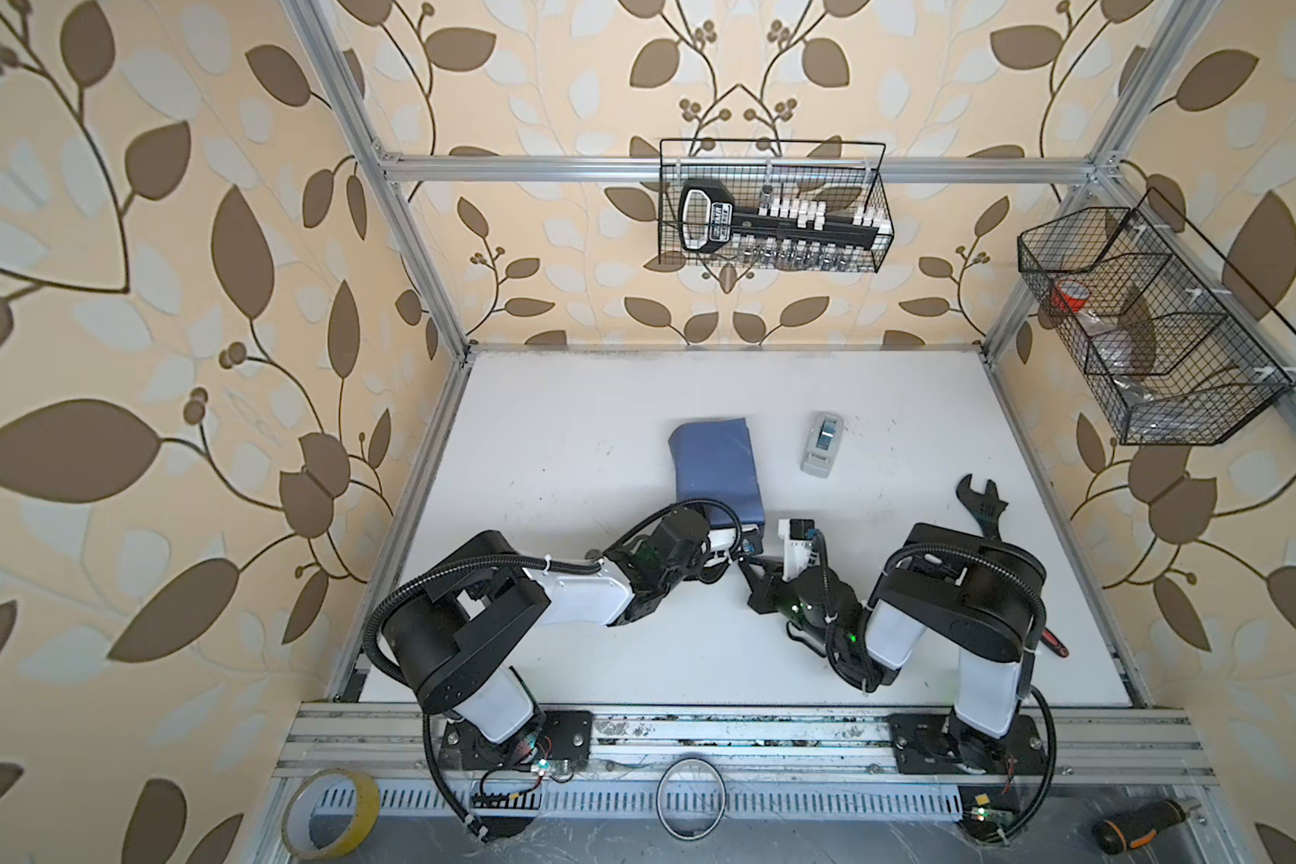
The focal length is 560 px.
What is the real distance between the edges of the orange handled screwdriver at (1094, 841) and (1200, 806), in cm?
15.7
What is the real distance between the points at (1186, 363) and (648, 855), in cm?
93.1
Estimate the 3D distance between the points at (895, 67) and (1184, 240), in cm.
47.5
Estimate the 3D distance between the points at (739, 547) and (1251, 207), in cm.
76.4
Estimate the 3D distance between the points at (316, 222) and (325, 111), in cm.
17.8
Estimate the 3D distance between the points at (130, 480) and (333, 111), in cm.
60.1
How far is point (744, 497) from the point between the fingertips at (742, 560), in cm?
10.2
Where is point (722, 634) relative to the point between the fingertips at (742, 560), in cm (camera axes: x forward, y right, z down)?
-5.5, -3.5, 9.8
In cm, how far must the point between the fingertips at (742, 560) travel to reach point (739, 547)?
14.5
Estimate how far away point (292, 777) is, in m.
0.733
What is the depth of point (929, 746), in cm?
74.4
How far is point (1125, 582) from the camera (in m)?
0.892
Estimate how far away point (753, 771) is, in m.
0.741
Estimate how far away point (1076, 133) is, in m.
0.902
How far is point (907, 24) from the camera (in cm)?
78.5
